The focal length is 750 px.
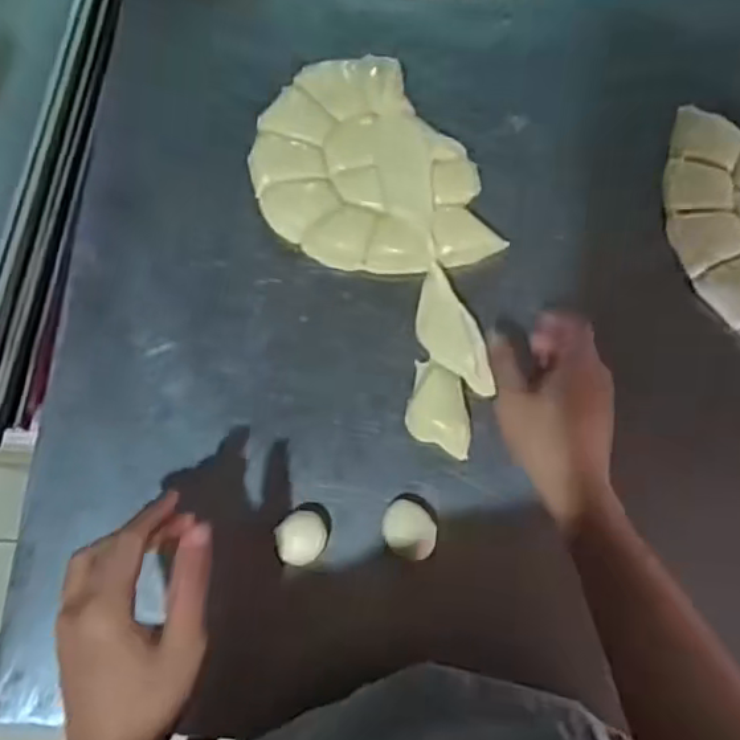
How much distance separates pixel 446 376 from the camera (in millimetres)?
576

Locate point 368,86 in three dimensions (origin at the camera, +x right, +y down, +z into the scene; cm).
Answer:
(-0.1, -24.5, 63.7)

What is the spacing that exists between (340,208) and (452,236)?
95 millimetres

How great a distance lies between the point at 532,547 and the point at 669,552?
263 millimetres

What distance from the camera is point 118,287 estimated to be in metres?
0.61

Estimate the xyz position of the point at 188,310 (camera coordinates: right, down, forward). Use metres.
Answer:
(-0.145, -0.048, 0.605)

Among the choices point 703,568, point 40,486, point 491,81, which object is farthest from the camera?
point 703,568

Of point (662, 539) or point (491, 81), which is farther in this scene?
point (662, 539)

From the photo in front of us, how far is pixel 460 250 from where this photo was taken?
60.4cm

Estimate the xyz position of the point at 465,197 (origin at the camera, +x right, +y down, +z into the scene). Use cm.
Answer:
(8.0, -14.5, 62.0)

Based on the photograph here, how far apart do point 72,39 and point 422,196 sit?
1.185ft

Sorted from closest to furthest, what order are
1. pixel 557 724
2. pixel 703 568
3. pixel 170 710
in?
pixel 170 710 < pixel 557 724 < pixel 703 568

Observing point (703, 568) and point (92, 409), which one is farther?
point (703, 568)

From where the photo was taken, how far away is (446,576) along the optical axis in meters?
0.59

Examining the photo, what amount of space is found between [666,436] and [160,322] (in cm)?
52.3

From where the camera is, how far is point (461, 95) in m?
0.65

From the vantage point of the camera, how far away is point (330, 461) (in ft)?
1.89

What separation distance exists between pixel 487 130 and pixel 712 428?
1.238ft

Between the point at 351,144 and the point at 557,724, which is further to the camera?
the point at 351,144

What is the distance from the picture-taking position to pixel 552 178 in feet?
2.03

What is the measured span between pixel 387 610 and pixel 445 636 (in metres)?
0.05

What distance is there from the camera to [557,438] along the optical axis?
47.0 cm

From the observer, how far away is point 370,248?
1.991ft
